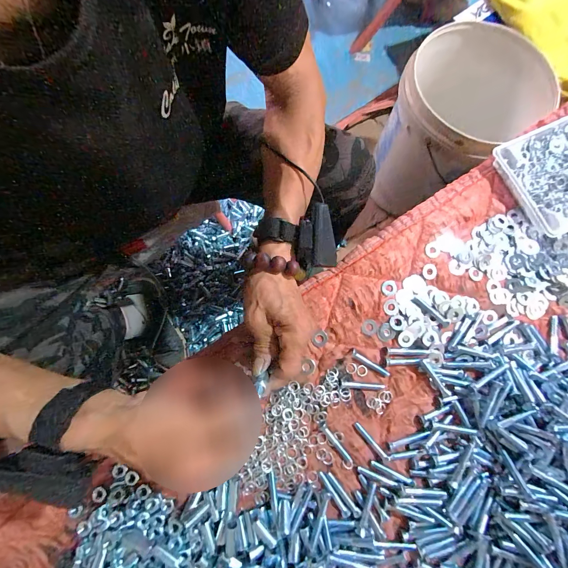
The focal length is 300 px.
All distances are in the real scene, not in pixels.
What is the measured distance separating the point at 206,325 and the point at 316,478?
0.48 metres

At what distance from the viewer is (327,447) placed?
0.38m

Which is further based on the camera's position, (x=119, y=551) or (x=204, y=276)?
(x=204, y=276)

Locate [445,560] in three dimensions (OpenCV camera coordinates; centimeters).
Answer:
(18.8, 32.2, 34.5)

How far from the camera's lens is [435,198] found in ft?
1.45

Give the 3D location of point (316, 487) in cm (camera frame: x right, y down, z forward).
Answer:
(4.0, 25.0, 36.5)

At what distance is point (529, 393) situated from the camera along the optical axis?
35.6 centimetres

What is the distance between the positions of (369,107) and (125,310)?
951 millimetres

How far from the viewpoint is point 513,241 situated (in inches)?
16.69

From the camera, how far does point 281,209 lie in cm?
33.4

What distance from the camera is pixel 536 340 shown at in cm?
39.6

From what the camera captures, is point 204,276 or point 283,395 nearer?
point 283,395

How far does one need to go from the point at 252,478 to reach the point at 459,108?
2.970 ft

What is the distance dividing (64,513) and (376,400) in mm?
408

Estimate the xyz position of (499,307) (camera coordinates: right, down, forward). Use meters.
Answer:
(0.298, 0.032, 0.411)

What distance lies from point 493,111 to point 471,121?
0.04m

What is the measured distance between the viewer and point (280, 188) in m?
0.34

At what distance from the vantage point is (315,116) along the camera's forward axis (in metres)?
0.34

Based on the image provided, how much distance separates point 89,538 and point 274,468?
0.23 meters

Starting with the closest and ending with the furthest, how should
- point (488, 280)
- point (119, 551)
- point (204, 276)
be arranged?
point (119, 551)
point (488, 280)
point (204, 276)

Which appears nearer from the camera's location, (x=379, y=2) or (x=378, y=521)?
(x=378, y=521)

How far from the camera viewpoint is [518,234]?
0.43 metres

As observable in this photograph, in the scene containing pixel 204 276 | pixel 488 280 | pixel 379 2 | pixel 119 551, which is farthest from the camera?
pixel 379 2
